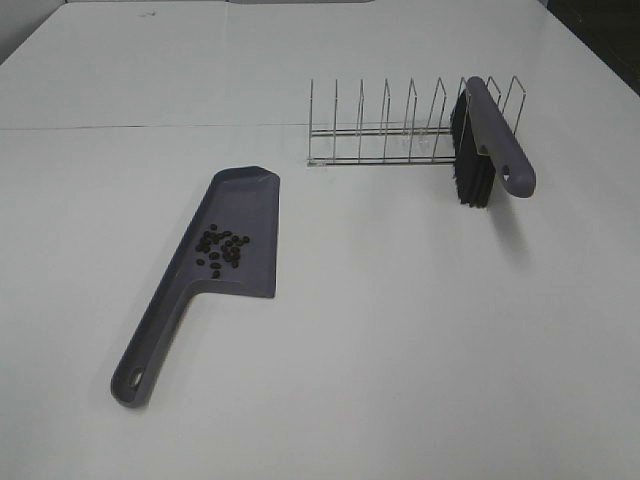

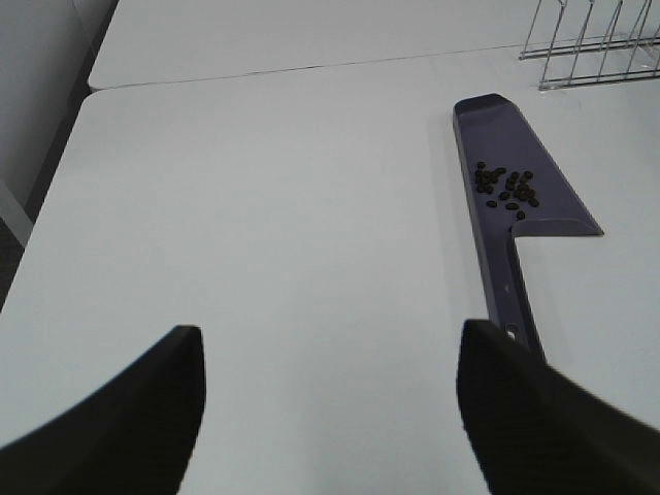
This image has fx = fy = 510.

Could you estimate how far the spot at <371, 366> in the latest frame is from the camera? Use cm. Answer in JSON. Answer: {"result_cm": 37.6}
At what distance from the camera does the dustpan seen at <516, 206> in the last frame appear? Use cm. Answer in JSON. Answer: {"result_cm": 48.1}
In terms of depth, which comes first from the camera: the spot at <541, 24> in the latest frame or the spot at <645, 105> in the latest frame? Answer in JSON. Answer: {"result": "spot at <645, 105> in the latest frame"}
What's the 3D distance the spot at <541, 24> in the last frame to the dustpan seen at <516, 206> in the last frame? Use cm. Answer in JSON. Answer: {"result_cm": 36.7}
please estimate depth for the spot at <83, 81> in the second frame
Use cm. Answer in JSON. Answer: {"result_cm": 80.8}
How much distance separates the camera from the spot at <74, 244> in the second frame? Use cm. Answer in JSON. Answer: {"result_cm": 48.4}
